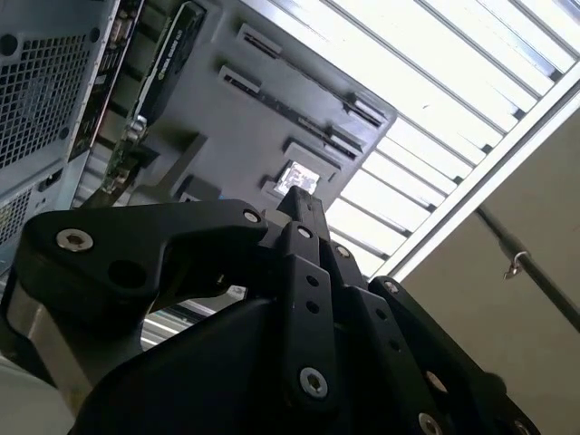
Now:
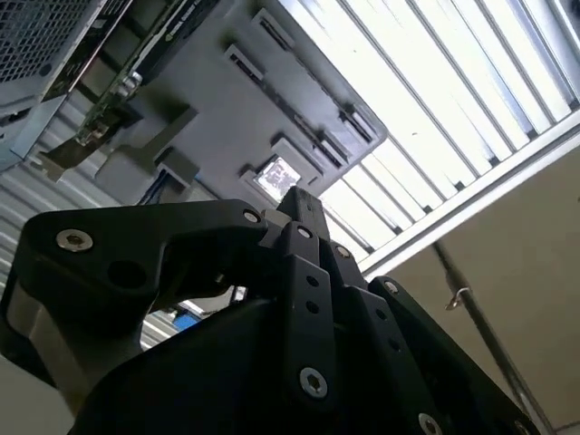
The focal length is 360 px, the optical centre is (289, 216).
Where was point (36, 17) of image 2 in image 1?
[42, 90]
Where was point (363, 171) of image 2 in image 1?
[382, 156]
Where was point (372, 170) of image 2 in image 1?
[391, 153]
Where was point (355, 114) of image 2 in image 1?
[358, 102]
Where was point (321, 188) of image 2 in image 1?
[341, 182]
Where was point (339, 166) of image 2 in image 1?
[354, 157]
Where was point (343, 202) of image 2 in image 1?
[369, 191]
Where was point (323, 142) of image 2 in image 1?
[332, 138]
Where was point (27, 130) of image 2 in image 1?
[64, 189]
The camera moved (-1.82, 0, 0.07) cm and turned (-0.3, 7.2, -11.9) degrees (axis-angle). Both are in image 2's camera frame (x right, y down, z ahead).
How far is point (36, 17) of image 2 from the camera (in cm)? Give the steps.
Match in image 1: (42, 90)
Lens distortion: small
Corrected for the turn = (42, 90) rotated by (0.3, -7.2, 11.9) degrees = (5, 17)
Parallax in x = 5 - 36 = -31 px
Pixels from centre = 5 - 289 = -284 px
Depth = (focal length * move right - pixels from centre * move ahead) / parallax = (360 * (-1.82) - (-284) * 0.07) / (-31) = (-655.2 - (-19.88)) / (-31) = -635.32 / (-31) = 20.5 cm
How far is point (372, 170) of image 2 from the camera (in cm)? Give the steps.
Match in image 1: (391, 153)
Lens distortion: small
Corrected for the turn = (391, 153) rotated by (0.3, -7.2, 11.9) degrees = (354, 170)
Parallax in x = 354 - 372 = -18 px
Pixels from centre = 354 - 289 = 65 px
Depth = (focal length * move right - pixels from centre * move ahead) / parallax = (360 * (-1.82) - 65 * 0.07) / (-18) = (-655.2 - 4.55) / (-18) = -659.75 / (-18) = 36.7 cm
